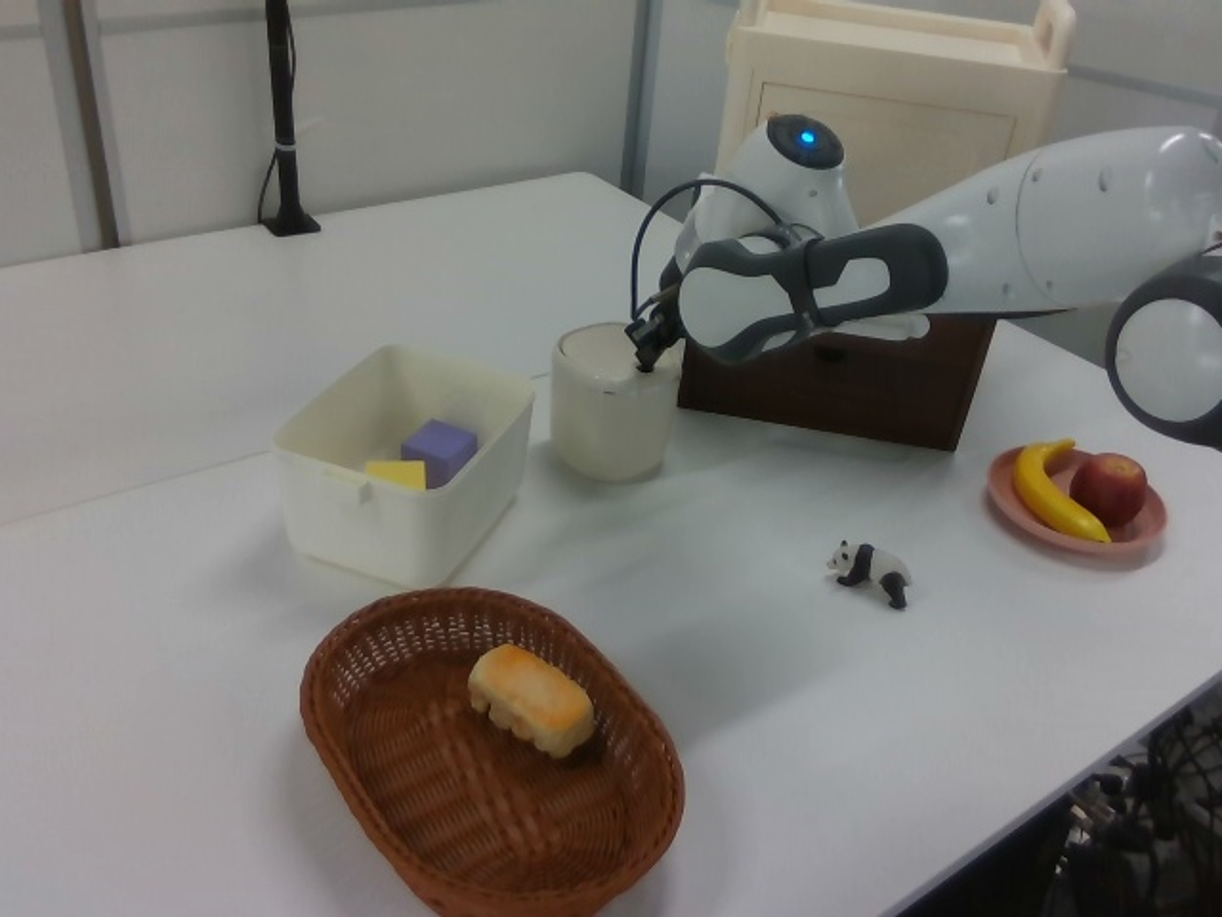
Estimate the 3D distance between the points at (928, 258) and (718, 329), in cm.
19.5
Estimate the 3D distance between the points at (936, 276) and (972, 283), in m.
0.02
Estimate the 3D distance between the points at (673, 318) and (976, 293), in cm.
40.2
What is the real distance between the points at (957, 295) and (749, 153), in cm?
25.5
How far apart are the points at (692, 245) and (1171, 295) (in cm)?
50.3
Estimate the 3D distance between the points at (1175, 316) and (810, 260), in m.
0.29
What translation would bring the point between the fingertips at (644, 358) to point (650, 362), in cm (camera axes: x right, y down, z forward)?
0.6, 0.5, -1.6
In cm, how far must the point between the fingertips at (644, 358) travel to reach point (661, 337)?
6.9
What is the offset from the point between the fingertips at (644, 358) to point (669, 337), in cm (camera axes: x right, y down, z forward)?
2.3, -1.5, -7.6
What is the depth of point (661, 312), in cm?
114.3
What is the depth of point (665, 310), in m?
1.14
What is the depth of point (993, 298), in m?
0.79
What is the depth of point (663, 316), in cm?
114.3
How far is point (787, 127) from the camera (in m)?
0.96
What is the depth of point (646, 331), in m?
1.15
